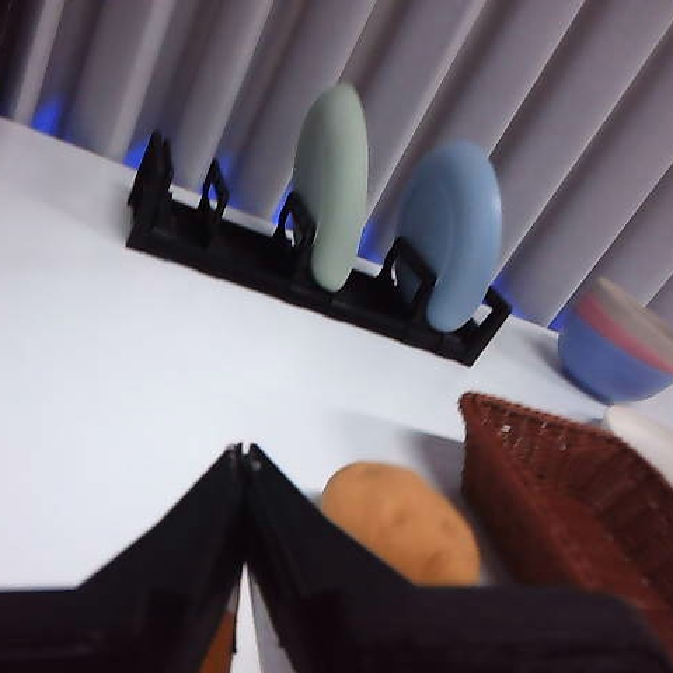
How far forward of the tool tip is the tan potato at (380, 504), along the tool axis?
16.5 centimeters
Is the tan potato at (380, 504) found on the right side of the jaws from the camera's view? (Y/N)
Y
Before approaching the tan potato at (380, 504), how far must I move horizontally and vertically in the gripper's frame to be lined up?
right by 7.1 centimeters, then down by 12.5 centimeters
